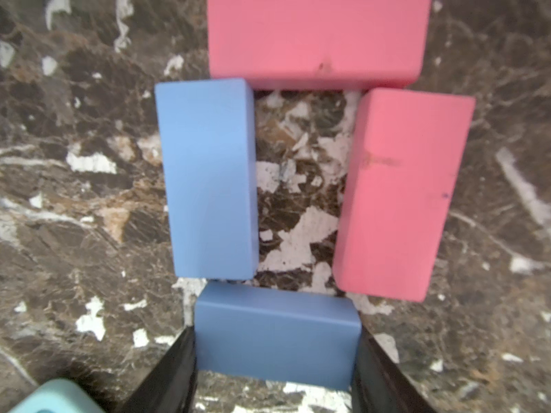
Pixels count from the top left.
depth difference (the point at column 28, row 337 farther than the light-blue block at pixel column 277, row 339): 2.8 cm
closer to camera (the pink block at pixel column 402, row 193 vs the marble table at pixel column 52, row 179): the pink block
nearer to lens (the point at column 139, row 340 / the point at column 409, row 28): the point at column 409, row 28
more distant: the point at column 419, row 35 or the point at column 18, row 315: the point at column 18, row 315
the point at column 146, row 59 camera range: 8.3 cm
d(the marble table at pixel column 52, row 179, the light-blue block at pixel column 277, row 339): 11.0 cm
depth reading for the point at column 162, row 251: 9.8 cm
